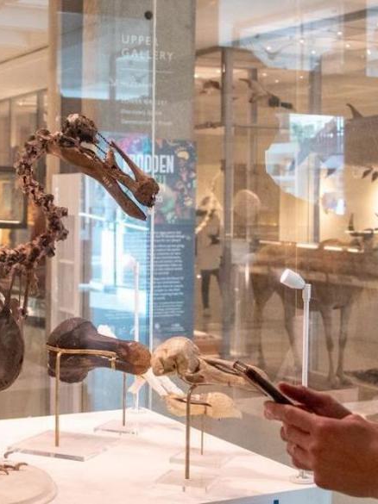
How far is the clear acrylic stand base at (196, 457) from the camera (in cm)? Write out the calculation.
Endpoints: (170, 455), (228, 461)
Actual size ≈ 17.6 cm
Size in the image = √((228 − 170)² + (461 − 455)²) = 58 px
Focal length ≈ 1040 px
Distance = focal length × actual size ÷ size in the image = 1040 × 17.6 ÷ 58 = 315.6 cm
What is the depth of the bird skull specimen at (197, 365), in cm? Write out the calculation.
Endpoints: (151, 365), (255, 389)
Actual size ≈ 29.9 cm
Size in the image = √((255 − 151)² + (389 − 365)²) = 107 px
Distance = focal length × actual size ÷ size in the image = 1040 × 29.9 ÷ 107 = 290.6 cm
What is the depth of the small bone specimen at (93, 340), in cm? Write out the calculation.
Endpoints: (47, 358), (151, 355)
Actual size ≈ 31.7 cm
Size in the image = √((151 − 47)² + (358 − 355)²) = 104 px
Distance = focal length × actual size ÷ size in the image = 1040 × 31.7 ÷ 104 = 317.0 cm
